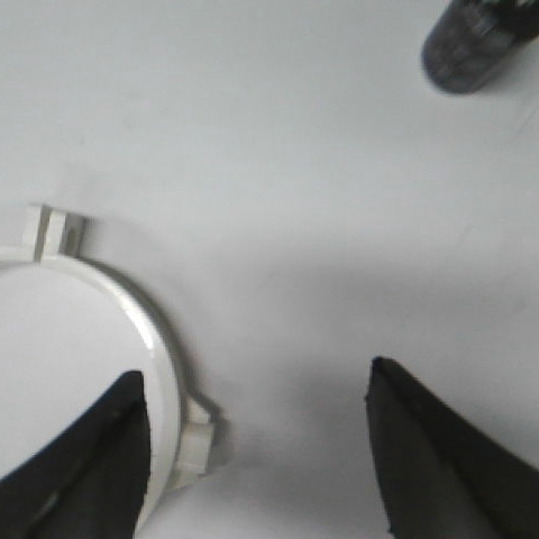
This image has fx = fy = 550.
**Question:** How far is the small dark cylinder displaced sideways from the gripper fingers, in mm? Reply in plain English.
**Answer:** It comes to 67 millimetres right.

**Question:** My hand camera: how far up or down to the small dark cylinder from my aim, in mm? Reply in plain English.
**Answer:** 75 millimetres up.

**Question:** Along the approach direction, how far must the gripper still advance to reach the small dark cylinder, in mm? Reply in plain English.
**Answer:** About 91 millimetres.

